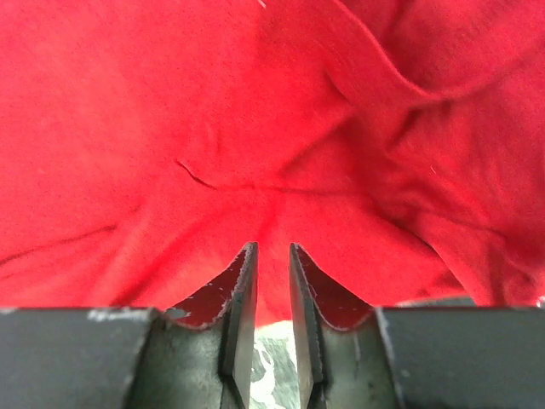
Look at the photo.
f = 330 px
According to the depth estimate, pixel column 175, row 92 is seven inches from the camera.
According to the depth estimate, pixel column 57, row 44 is eight inches from the camera.
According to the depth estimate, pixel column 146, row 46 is seven inches from the camera.
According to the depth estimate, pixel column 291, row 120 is seven inches from the camera.
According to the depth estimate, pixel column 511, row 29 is six inches from the camera.
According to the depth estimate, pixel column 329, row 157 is seven inches from the camera.
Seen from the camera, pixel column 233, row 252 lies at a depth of eight inches.
